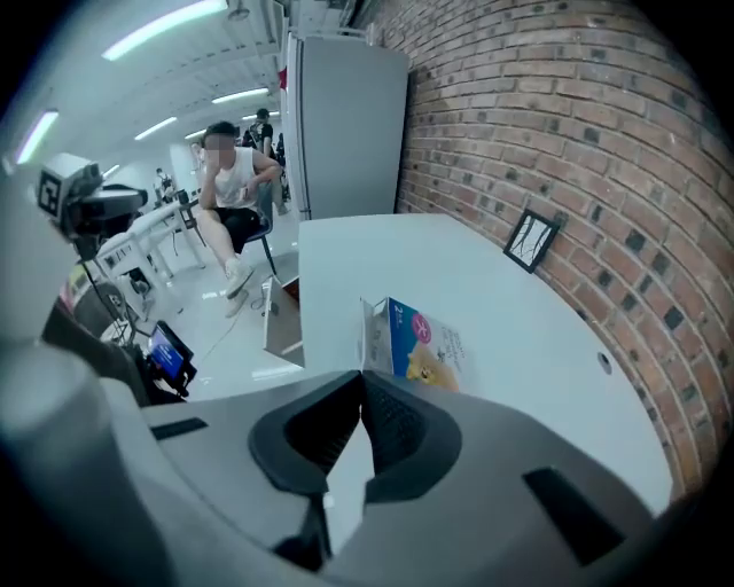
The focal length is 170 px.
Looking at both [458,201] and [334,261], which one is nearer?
[334,261]

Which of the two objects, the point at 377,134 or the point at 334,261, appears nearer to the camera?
the point at 334,261

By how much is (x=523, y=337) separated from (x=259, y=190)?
1562 millimetres

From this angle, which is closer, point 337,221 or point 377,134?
point 337,221

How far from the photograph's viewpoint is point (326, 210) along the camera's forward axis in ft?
2.876

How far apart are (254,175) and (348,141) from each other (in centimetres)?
80.1

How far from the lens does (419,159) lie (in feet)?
2.499

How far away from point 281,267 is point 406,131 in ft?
5.120

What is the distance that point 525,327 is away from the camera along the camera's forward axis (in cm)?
25.6

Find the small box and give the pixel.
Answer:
(413, 341)

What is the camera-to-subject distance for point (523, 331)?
24.9 centimetres

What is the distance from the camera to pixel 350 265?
0.372 m

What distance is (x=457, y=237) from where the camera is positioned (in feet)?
1.702

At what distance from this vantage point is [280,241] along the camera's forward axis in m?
2.070

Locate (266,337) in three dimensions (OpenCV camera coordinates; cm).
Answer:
(-26.2, 13.1, 41.2)

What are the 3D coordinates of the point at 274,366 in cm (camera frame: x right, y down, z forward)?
(-55.8, 47.9, 93.6)

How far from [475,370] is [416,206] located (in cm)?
90.1

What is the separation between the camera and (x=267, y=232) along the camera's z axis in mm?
1251
